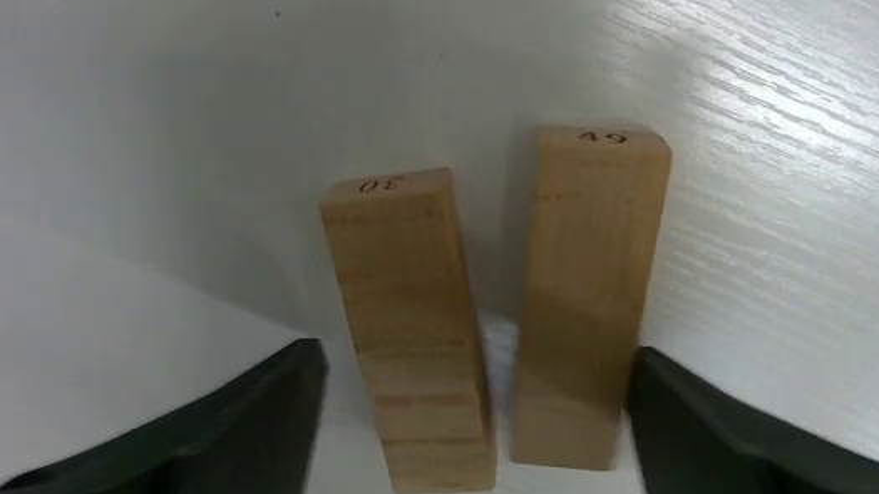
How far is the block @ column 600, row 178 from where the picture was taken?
12 cm.
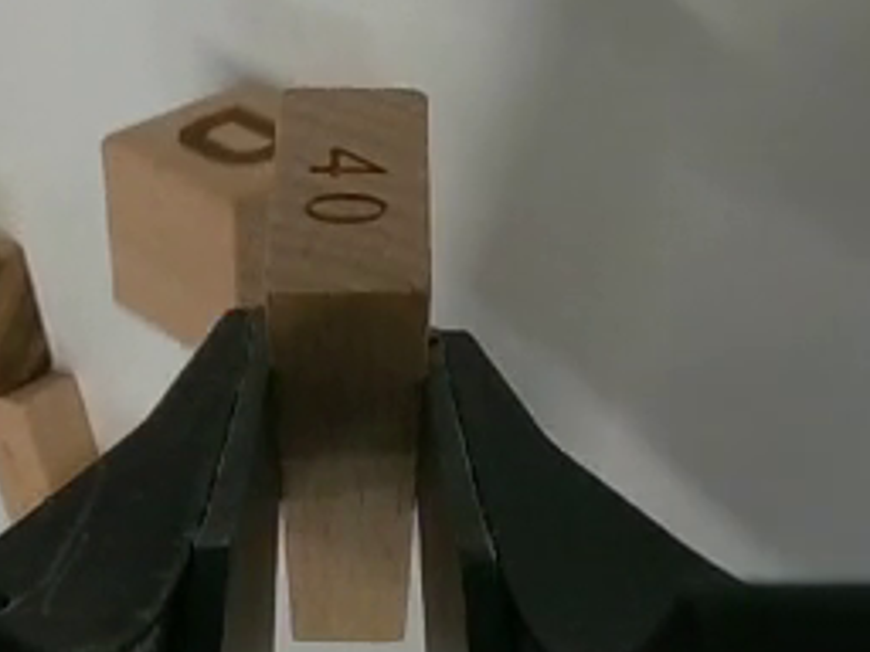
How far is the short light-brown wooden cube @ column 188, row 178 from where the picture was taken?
19 cm.
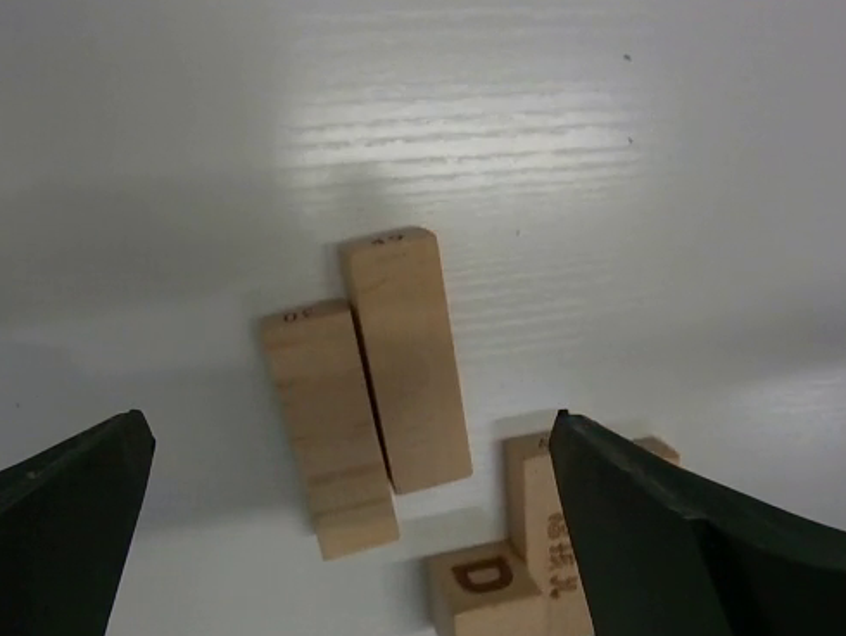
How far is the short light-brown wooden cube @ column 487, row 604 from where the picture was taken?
20 cm.
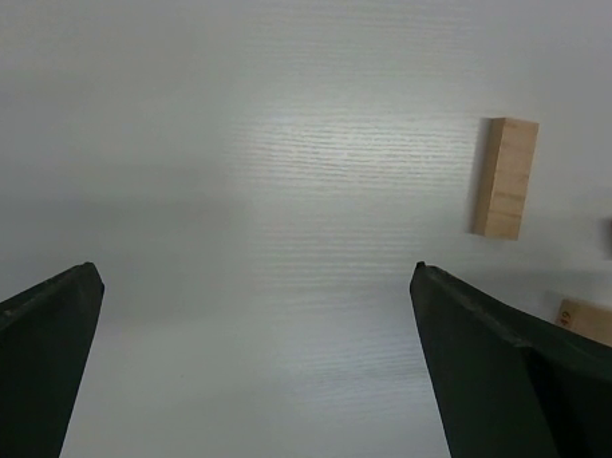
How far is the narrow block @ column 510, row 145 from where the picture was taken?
33 cm.
